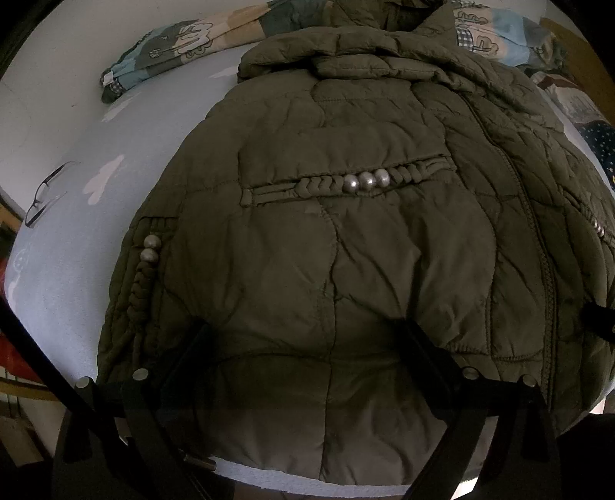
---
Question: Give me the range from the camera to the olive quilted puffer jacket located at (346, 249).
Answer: 11.4 cm

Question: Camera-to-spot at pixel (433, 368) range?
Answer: 7.0 cm

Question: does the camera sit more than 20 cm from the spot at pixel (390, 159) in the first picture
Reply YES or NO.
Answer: NO

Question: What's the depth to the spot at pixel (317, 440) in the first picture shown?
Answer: 8.3 cm

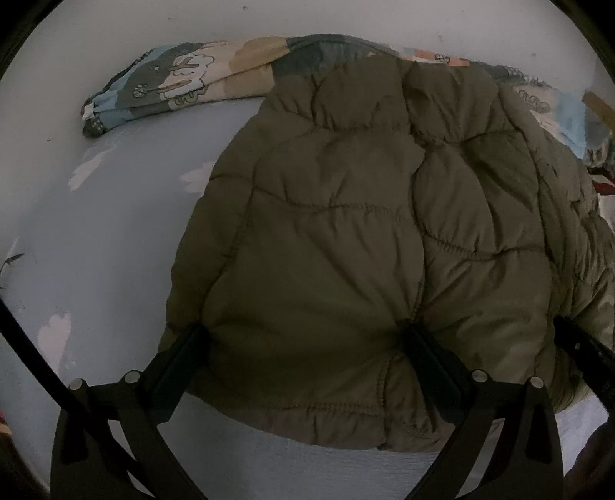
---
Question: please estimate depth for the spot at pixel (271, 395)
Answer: 9.3 cm

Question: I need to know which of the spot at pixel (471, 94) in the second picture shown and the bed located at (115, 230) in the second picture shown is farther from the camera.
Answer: the bed located at (115, 230) in the second picture shown

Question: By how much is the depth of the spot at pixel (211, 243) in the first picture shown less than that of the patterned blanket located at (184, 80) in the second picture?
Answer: 24.9 cm

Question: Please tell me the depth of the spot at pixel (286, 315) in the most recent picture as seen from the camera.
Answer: 10.1 cm

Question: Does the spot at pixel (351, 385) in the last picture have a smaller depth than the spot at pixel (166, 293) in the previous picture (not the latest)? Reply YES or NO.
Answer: YES

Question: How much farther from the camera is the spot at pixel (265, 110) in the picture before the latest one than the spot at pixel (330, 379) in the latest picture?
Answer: 7.9 cm

